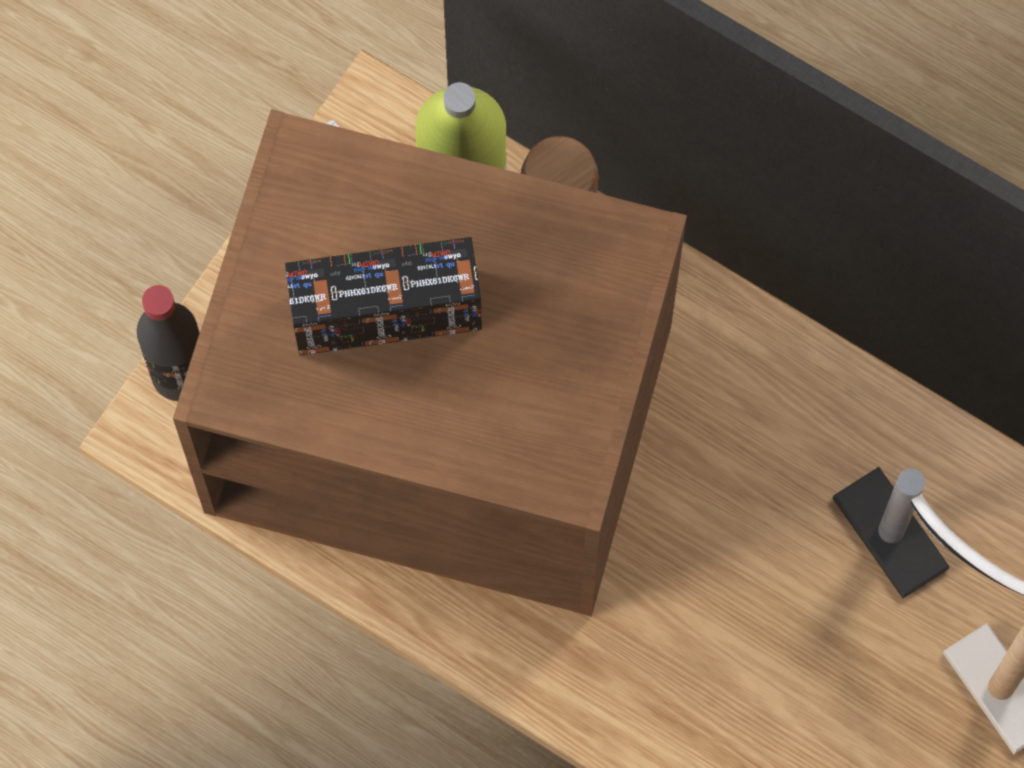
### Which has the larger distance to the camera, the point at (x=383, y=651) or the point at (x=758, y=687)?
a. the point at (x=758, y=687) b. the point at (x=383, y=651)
b

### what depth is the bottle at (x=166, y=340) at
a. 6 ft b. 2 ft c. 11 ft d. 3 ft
c

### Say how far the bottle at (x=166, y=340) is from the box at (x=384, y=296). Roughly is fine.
1 ft

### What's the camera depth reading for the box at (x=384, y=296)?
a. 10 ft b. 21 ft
a

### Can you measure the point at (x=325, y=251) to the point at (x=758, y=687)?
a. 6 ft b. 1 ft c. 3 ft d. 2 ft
d

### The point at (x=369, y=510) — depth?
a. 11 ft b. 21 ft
a

